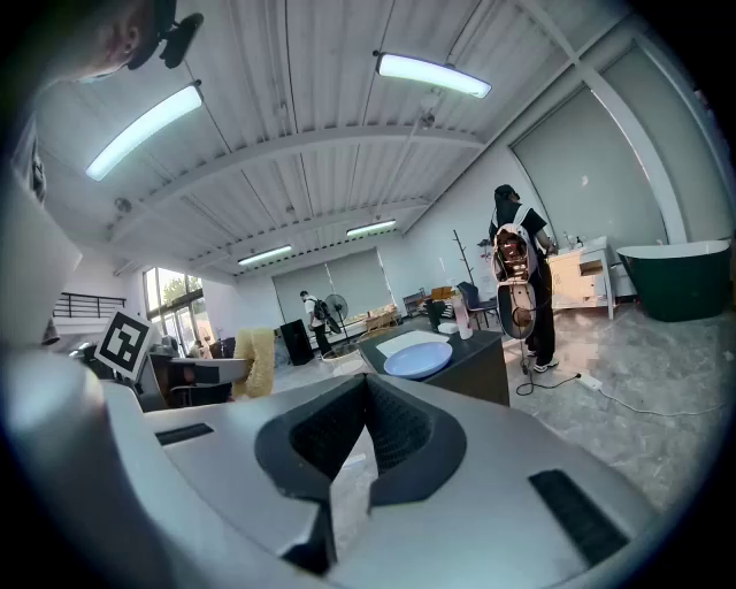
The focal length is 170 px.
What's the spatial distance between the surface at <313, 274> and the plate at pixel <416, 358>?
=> About 4.53 metres
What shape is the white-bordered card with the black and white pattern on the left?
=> It is a square.
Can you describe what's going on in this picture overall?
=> A gripper is in the foreground of a bright indoor space with a ribbed white ceiling and long light fixtures. Two people wearing gear on their backs stand at different spots in the room, facing away or to the side. There is furniture around them, including a dark table close to the gripper.
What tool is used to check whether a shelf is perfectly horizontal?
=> A spirit level.
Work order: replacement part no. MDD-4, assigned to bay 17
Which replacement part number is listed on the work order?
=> The replacement part number is MDD-4.
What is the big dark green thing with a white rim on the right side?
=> It looks like a freestanding bathtub.
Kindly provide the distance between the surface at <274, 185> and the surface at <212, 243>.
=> About 1.83 metres
